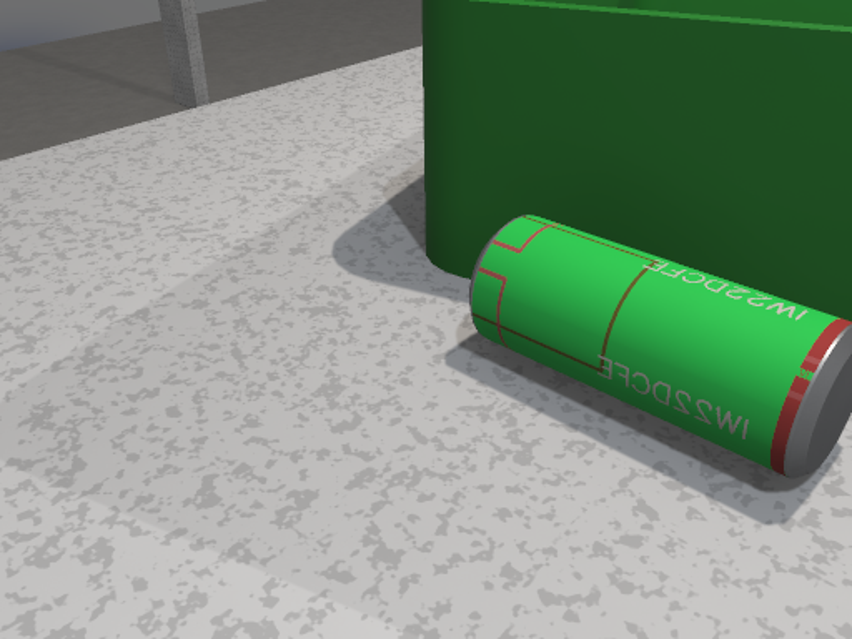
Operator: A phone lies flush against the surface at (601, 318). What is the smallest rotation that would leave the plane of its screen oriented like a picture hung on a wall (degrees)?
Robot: Approx. 30 deg
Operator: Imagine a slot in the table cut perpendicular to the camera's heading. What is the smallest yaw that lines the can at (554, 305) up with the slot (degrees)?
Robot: Approx. 43 deg
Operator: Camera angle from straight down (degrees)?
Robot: Approx. 59 deg
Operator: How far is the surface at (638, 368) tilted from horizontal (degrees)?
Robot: Approx. 85 deg
